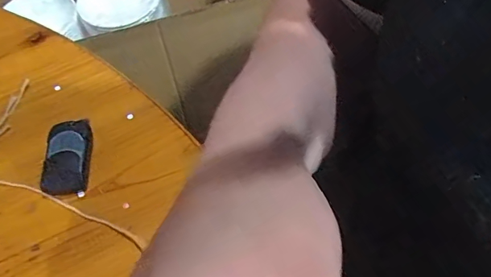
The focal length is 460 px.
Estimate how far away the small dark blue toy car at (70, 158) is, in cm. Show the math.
Endpoints: (72, 120), (62, 195)
Real size ≈ 6.0 cm
Size in the image = √((72 − 62)² + (195 − 120)²) = 76 px
Depth = focal length × real size ÷ size in the image = 460 × 6.0 ÷ 76 = 36.3 cm
